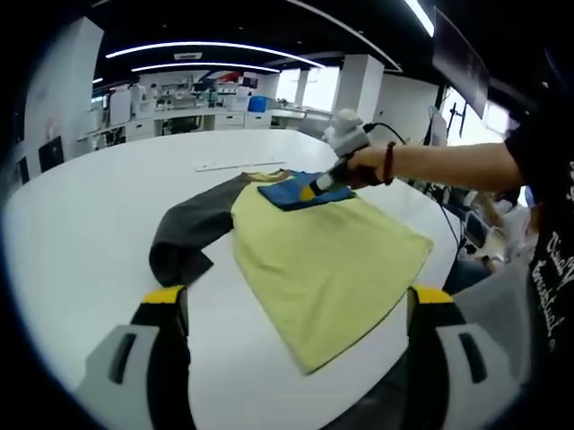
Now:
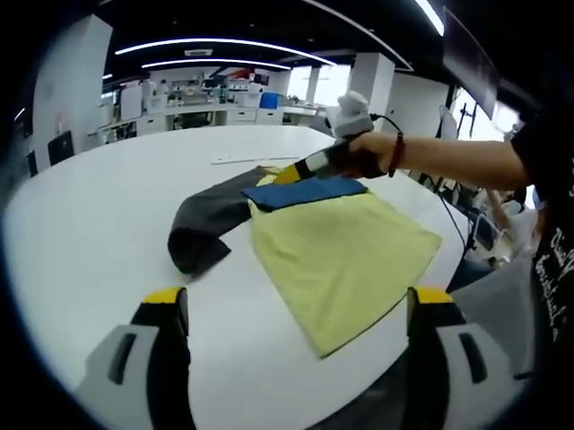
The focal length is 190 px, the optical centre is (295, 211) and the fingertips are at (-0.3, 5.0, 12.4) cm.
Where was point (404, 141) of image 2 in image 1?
[394, 151]
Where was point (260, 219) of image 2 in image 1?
[244, 230]
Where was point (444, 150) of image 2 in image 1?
[437, 156]
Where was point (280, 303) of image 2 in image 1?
[263, 317]
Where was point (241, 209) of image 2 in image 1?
[224, 219]
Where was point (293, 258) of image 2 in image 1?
[278, 270]
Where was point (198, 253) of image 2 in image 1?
[178, 267]
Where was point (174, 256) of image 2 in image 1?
[155, 269]
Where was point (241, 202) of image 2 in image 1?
[224, 212]
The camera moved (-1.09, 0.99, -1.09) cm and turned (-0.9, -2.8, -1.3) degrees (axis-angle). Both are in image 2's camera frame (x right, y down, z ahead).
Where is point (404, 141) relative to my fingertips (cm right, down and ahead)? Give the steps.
Same point in image 1: (394, 151)
Lens distortion: too large to triangulate
Estimated depth ~ 22.6 cm
Right of the camera ~ 15.5 cm
Down from the camera ~ -10.0 cm
Offset = (right, down, depth) - fingertips = (15.5, -10.0, 22.6) - (-0.3, 5.0, 12.4) = (15.8, -15.0, 10.2) cm
Between the fingers? no
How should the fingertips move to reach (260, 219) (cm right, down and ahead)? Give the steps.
Same point in image 1: (244, 230)
Lens distortion: small
Without the rotation = (244, 230) rotated by (0.9, 2.8, 1.3) degrees = (254, 226)
Shift in y = 226 - 219 = 7 px, too small to triangulate
Estimated depth ~ 31.0 cm
Right of the camera ~ -5.8 cm
Down from the camera ~ 1.5 cm
Offset = (right, down, depth) - fingertips = (-5.8, 1.5, 31.0) - (-0.3, 5.0, 12.4) = (-5.5, -3.5, 18.6) cm
Between the fingers? no
